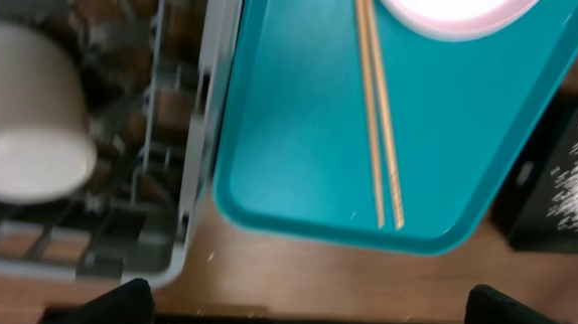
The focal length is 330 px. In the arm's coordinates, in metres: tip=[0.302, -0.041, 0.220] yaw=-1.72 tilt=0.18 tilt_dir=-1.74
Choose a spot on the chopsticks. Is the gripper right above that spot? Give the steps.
Chopsticks: at (384, 120)
Going straight down, the gripper lands at: (266, 110)
Gap right in the image: about 0.112 m
Gap up in the image: about -0.013 m
Image right, in the arm's axes = (cos(yaw), sin(yaw)) = (cos(-1.72), sin(-1.72)) = (-0.149, -0.989)
Image up, in the arm's axes = (-sin(yaw), cos(yaw)) = (0.989, -0.149)
Move = gap right * image right + gap up * image up = 0.112 * (-0.149, -0.989) + (-0.013) * (0.989, -0.149) = (-0.030, -0.109) m
New position = tip + move = (0.302, -0.041) + (-0.030, -0.109) = (0.272, -0.150) m
Distance to move = sqrt((-0.030)^2 + (-0.109)^2) = 0.113 m
Lined up (within 0.02 m)? 0.113 >= 0.02, so no
